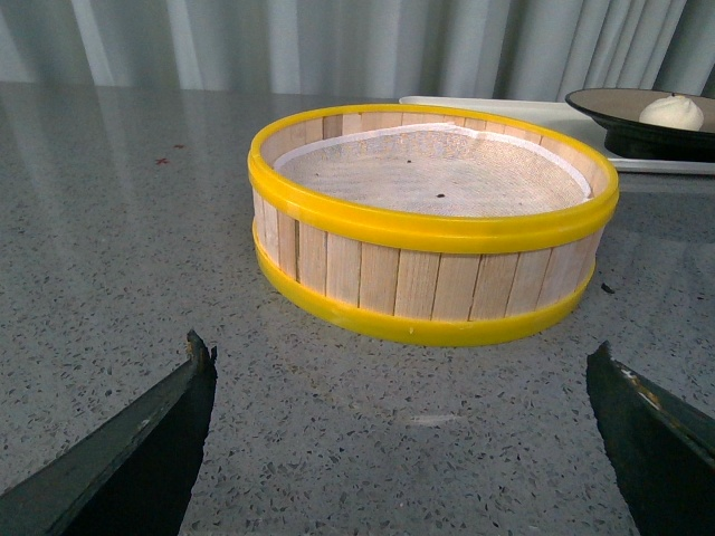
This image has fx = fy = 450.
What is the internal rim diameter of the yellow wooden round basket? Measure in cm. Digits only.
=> 21.5
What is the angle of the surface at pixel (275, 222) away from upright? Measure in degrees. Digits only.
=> 3
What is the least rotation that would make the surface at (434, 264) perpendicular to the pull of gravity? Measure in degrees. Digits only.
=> 88
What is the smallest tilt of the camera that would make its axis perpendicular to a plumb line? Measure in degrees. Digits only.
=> 32
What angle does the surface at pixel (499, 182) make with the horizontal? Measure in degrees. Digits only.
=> 6
